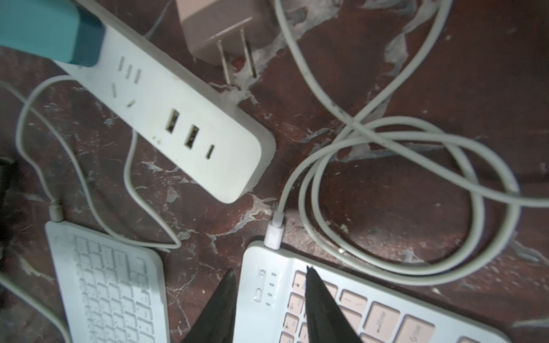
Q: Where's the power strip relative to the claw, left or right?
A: left
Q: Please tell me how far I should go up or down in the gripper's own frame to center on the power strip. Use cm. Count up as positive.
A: 6.0
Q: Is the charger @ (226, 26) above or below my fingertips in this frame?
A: above
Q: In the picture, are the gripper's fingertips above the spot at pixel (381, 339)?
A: yes
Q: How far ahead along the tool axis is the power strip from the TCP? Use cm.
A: 3.6
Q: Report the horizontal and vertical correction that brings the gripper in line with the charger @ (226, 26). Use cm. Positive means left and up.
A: (2.0, 10.2)
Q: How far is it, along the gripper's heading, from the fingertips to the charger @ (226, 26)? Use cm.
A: 3.9
